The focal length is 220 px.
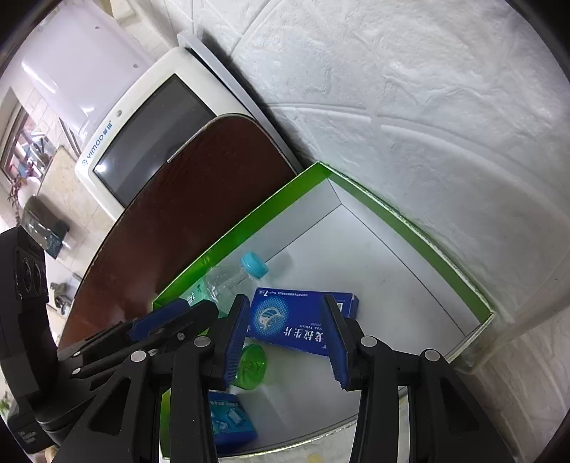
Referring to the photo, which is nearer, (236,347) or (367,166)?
(236,347)

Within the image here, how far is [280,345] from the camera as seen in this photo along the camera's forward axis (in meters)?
0.175

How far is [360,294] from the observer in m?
0.182

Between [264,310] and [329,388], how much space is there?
0.096 meters

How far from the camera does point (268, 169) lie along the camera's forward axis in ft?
0.698

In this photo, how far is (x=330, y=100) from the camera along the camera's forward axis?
0.337ft

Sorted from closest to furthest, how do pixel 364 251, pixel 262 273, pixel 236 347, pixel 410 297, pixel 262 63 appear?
pixel 236 347 → pixel 262 63 → pixel 410 297 → pixel 364 251 → pixel 262 273

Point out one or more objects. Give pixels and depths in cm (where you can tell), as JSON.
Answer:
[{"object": "white textured wall", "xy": [410, 107], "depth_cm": 5.7}, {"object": "blue mint pack", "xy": [228, 420], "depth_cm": 13.6}, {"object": "green mosquito-liquid bottle", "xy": [253, 367], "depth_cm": 17.4}, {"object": "blue medicine carton", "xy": [292, 324], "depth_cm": 18.1}, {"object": "green-rimmed white box", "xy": [410, 220], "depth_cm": 12.3}, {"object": "soda water bottle", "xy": [228, 281]}]

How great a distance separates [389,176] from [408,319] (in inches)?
4.37

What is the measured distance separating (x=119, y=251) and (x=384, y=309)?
0.281 metres

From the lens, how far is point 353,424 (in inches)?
4.65

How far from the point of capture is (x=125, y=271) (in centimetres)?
22.0

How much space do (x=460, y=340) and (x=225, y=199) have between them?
24.6 cm

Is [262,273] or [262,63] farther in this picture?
[262,273]

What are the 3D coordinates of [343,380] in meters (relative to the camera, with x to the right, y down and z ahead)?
(0.021, 0.049, 0.065)

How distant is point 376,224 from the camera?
180mm

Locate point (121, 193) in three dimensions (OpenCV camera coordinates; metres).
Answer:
(-0.198, -0.062, 0.209)
